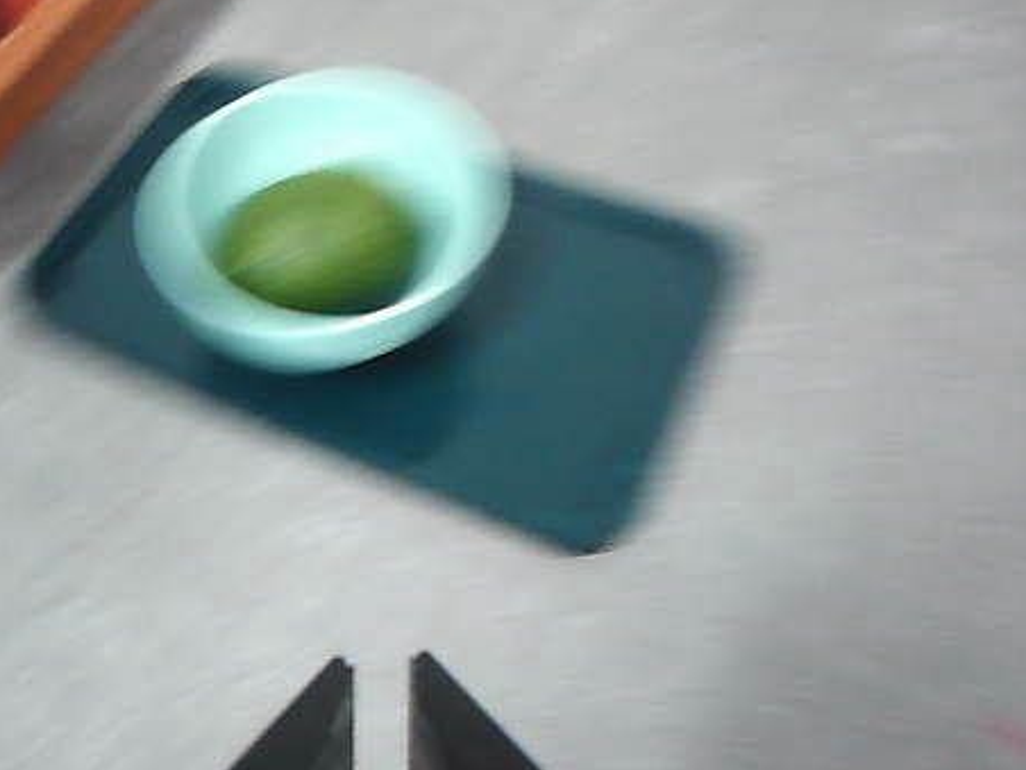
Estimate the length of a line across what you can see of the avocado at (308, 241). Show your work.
True size ≈ 7.6 cm
Edge pixels: (214, 241), (421, 241)
Size in the image = 421 - 214 = 207 px
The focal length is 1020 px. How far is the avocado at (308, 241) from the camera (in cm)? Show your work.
Distance from the camera = focal length * true size / size in the image = 1020 * 7.6 / 207 = 37.4 cm
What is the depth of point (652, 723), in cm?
33.3
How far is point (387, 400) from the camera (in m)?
0.40
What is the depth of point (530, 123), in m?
0.48
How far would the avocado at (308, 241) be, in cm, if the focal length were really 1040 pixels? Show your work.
Distance from the camera = focal length * true size / size in the image = 1040 * 7.6 / 207 = 38.2 cm
